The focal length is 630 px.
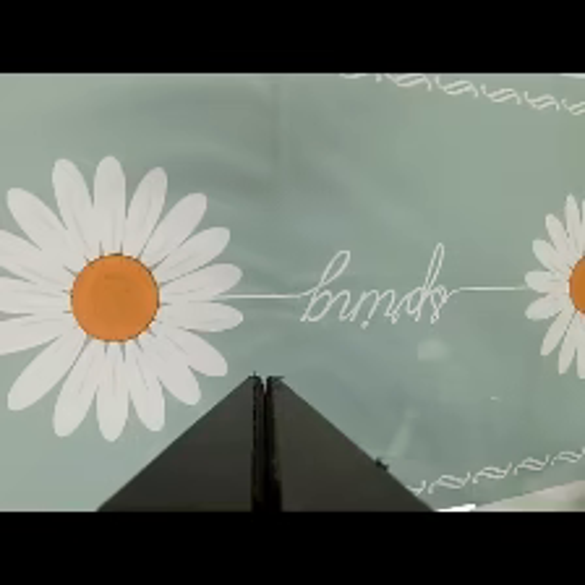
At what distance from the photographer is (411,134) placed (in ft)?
1.134

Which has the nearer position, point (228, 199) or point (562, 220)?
point (228, 199)

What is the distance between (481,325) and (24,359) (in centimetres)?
25.8

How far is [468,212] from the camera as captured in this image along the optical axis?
1.207ft

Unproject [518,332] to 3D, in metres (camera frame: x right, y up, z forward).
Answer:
(0.154, -0.019, 0.392)

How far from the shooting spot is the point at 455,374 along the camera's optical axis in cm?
37.0

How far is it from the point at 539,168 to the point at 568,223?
0.142ft

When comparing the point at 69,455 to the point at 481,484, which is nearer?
the point at 69,455

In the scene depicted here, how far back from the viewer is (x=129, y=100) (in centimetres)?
27.3

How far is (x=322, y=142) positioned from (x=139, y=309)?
0.415 ft

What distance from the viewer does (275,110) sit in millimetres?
306

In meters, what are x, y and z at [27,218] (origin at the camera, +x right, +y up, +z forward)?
(-0.100, 0.034, 0.255)

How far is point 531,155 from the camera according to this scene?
0.388 meters

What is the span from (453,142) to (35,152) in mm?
228

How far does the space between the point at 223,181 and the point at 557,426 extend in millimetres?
280

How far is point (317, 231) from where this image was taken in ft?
1.052

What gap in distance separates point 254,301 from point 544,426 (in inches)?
8.98

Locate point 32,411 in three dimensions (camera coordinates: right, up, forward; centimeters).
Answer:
(-9.9, -4.5, 26.0)

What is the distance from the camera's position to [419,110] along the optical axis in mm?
347

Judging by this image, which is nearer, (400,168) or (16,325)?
(16,325)

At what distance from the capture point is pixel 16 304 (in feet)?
0.837
